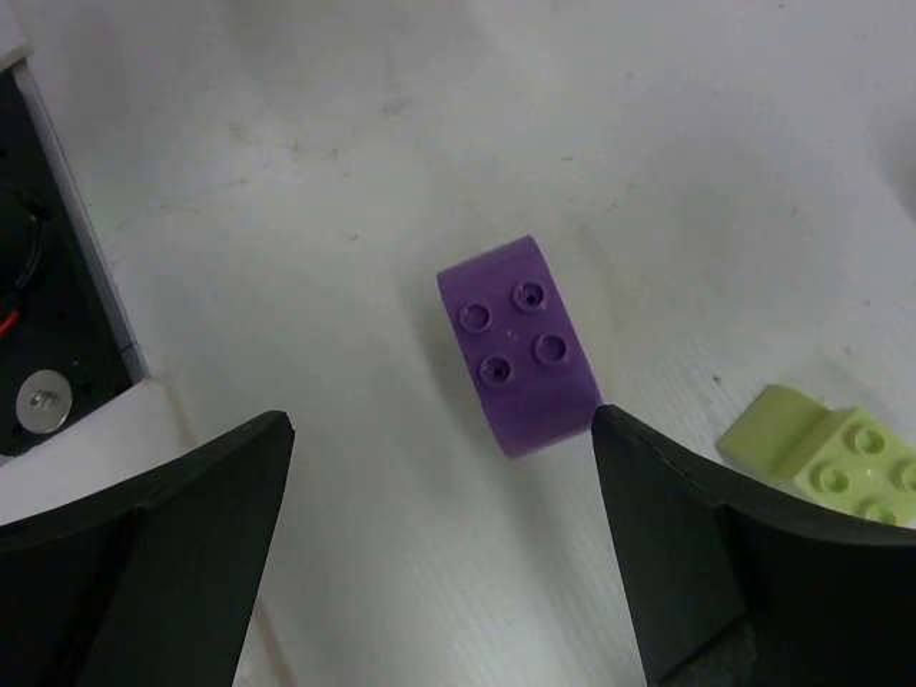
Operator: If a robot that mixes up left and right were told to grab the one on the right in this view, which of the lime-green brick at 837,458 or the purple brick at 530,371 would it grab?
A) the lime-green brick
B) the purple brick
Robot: B) the purple brick
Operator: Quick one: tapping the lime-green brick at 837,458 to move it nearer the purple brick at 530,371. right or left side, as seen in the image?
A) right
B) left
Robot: A) right
